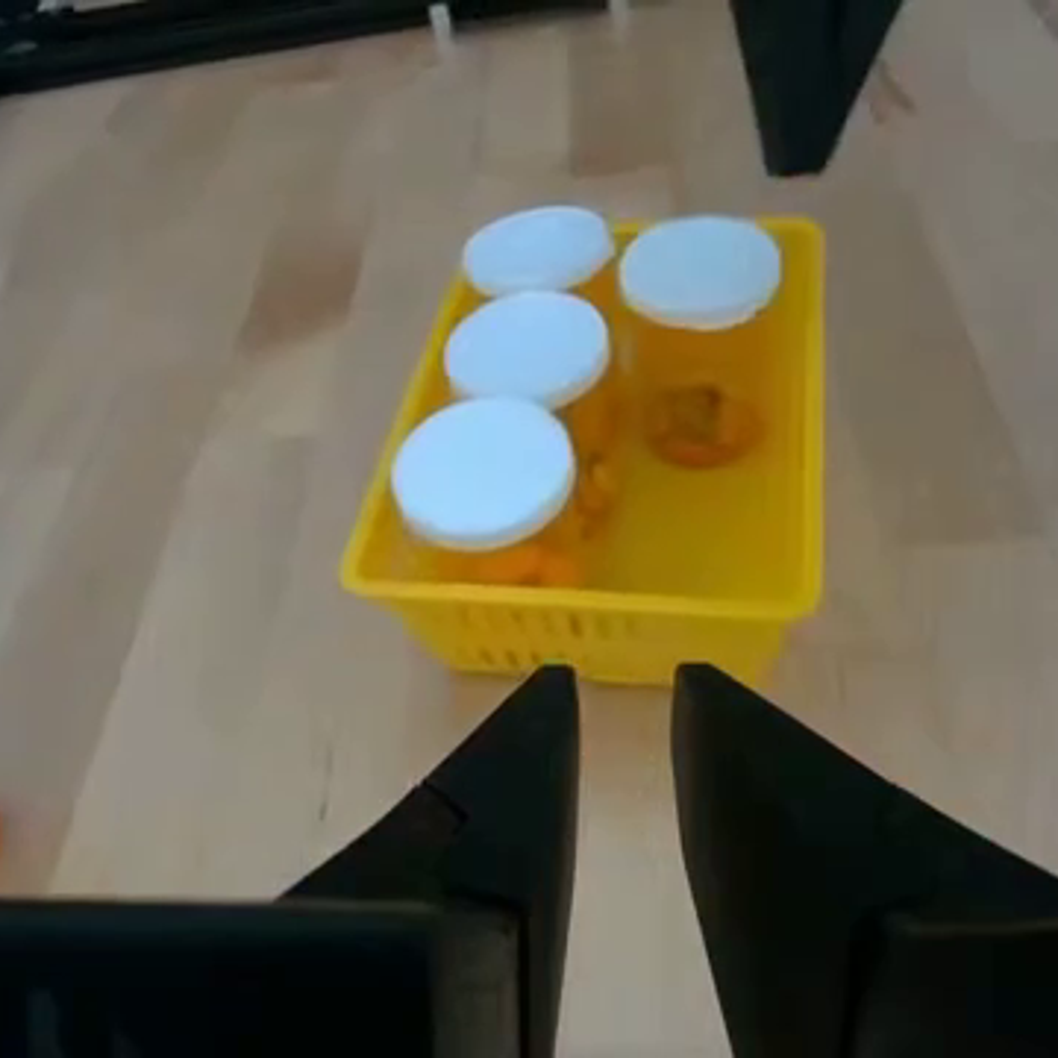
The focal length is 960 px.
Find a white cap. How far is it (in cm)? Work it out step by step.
Location: (486, 456)
Edges: (394, 496), (571, 452)
Span in pixels = sqrt((571 - 394)**2 + (496 - 452)**2) = 182 px
Physical span ~ 4.4 cm
Distance from the camera = focal length * physical span / span in pixels = 960 * 4.4 / 182 = 23.2 cm
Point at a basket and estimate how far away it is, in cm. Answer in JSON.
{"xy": [709, 556], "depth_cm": 28.2}
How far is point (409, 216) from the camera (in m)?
0.433
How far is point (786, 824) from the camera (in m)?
0.069
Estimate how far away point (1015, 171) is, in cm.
38.5
